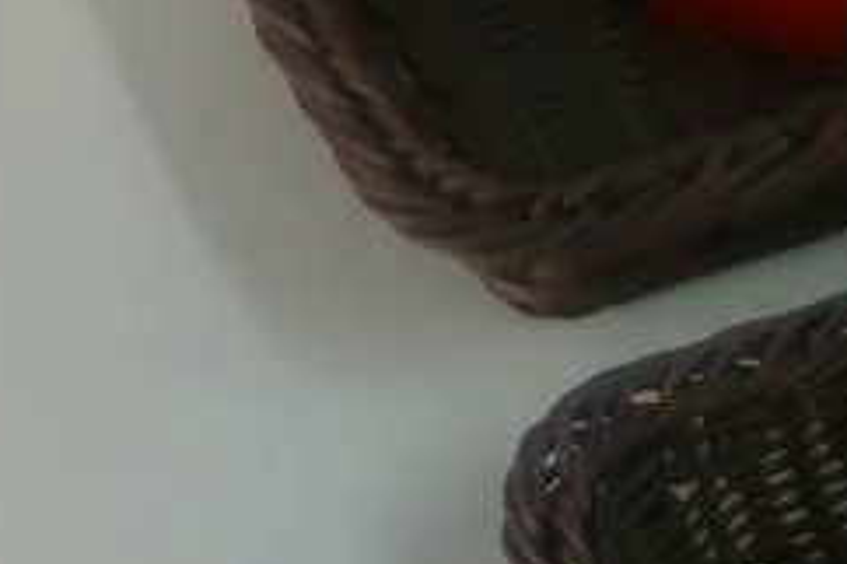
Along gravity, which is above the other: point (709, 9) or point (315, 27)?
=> point (315, 27)
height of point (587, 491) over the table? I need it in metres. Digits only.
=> 0.061
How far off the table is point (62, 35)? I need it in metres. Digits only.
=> 0.000
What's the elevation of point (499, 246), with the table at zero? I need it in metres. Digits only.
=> 0.069
